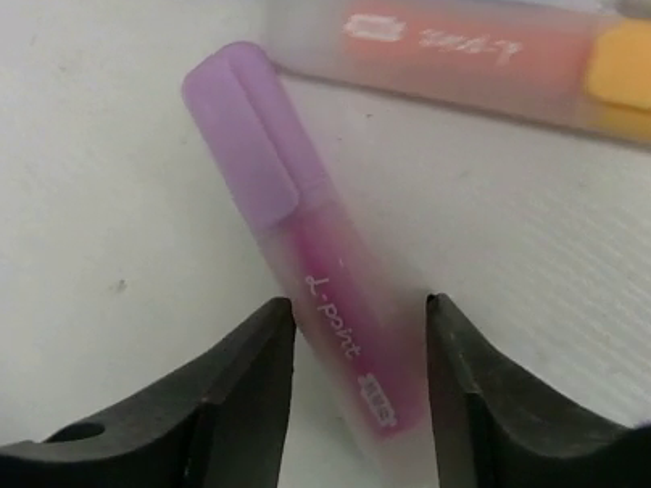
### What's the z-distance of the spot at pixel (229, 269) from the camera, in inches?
6.7 inches or so.

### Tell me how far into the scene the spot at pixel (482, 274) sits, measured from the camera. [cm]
14.6 centimeters from the camera.

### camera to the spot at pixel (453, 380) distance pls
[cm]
I'd estimate 9.4 centimeters.

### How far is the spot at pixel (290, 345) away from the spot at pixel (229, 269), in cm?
Around 4.0 centimeters.

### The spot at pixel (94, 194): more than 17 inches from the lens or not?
Nope

